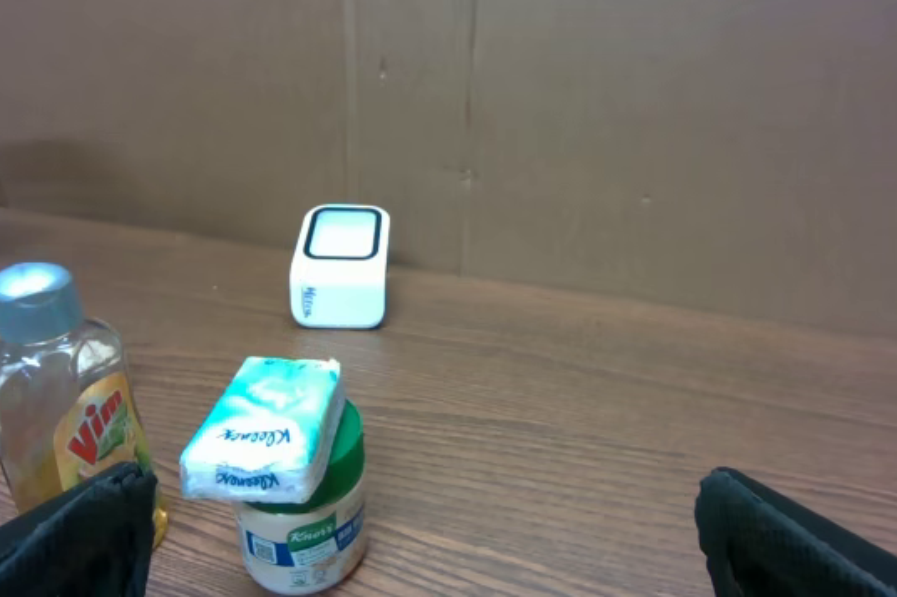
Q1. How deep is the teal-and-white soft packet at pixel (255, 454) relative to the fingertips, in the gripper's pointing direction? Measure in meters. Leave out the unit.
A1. 0.094

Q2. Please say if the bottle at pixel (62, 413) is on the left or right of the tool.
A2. left

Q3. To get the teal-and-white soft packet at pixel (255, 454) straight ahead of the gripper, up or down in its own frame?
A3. down

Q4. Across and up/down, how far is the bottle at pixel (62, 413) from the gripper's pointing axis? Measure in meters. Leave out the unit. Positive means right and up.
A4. -0.165, -0.074

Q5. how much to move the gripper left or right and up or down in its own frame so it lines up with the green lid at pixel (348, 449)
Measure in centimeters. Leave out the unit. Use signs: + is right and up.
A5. -4.2, -9.8

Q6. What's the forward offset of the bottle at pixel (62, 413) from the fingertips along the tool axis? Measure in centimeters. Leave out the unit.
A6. 11.9

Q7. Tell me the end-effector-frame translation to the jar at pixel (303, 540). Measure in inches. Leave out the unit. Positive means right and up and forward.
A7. -2.5, -5.4, 4.3

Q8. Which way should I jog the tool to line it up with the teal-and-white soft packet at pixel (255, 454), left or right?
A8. left

